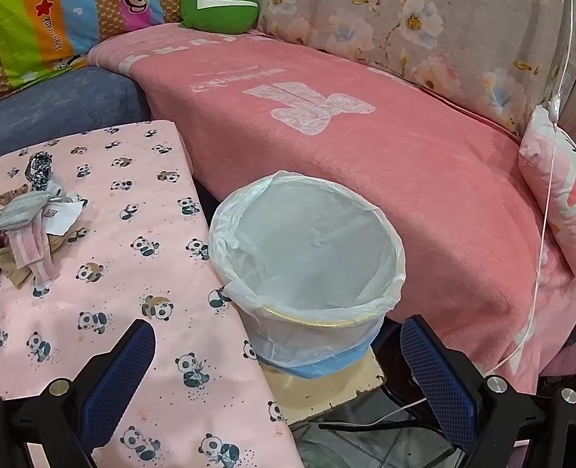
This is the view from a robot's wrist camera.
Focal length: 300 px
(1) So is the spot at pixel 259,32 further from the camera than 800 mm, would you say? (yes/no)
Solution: Yes
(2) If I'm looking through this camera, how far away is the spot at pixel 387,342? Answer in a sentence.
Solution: It's 646 mm away.
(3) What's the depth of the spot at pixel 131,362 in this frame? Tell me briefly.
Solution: About 86 mm from the camera.
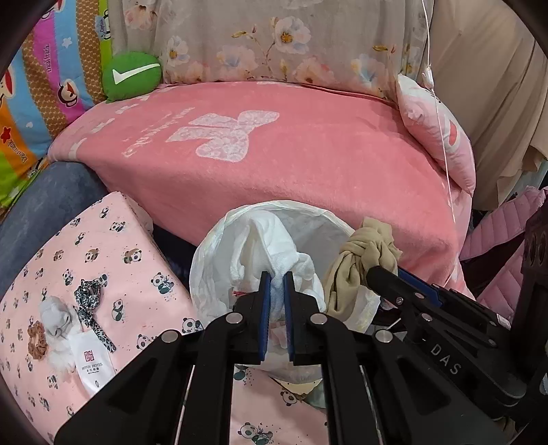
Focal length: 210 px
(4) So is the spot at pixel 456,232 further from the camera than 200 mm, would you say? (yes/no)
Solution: Yes
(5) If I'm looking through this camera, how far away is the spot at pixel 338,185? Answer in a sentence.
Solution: It's 348 mm away.
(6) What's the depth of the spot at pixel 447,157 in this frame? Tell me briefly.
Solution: About 457 mm from the camera.
